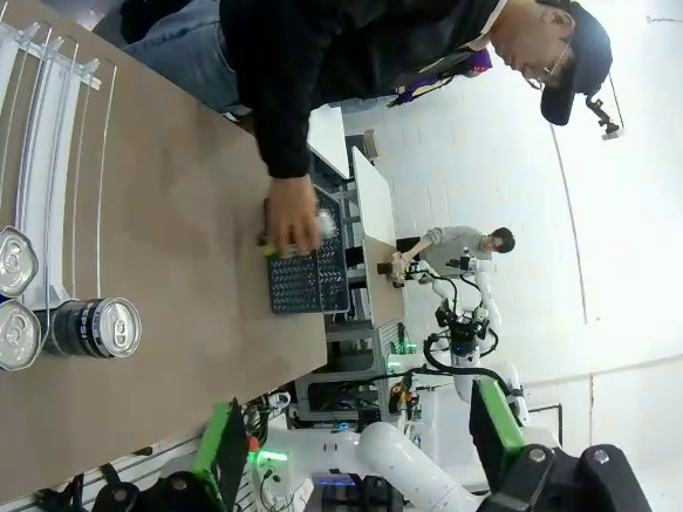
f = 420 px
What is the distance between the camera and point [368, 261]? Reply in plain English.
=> Depth: 2.70 m.
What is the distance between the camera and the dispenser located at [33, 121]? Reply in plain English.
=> Depth: 0.39 m.
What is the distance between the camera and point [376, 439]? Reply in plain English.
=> Depth: 0.92 m.
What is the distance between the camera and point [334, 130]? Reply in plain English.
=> Depth: 1.74 m.
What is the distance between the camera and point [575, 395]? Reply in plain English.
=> Depth: 3.95 m.
